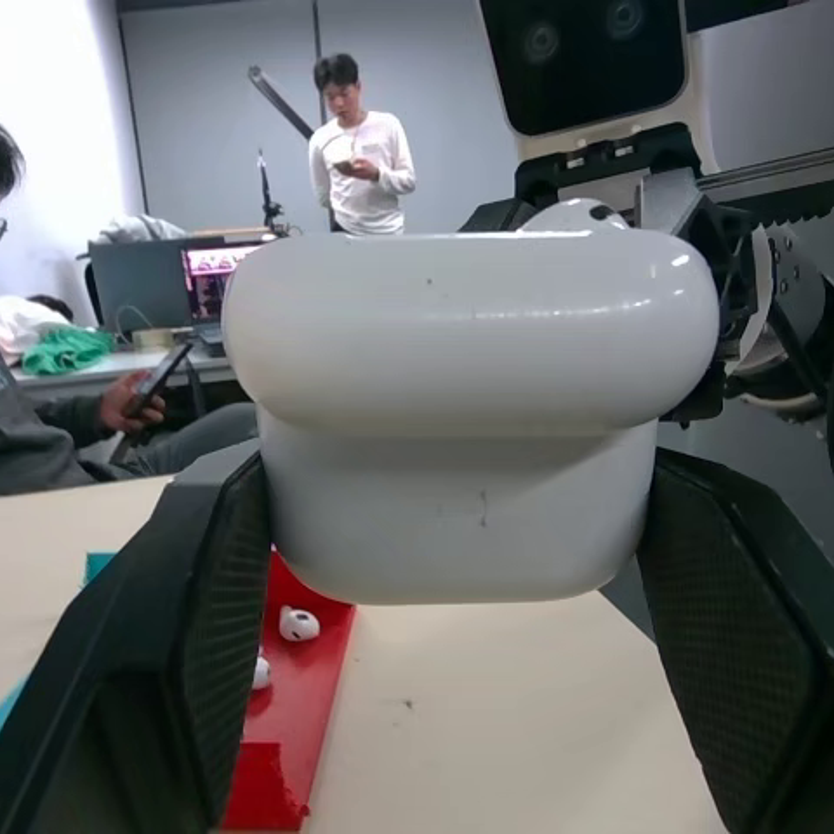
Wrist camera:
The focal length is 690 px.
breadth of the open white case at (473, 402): 4.9 cm
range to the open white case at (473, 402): 7.4 cm
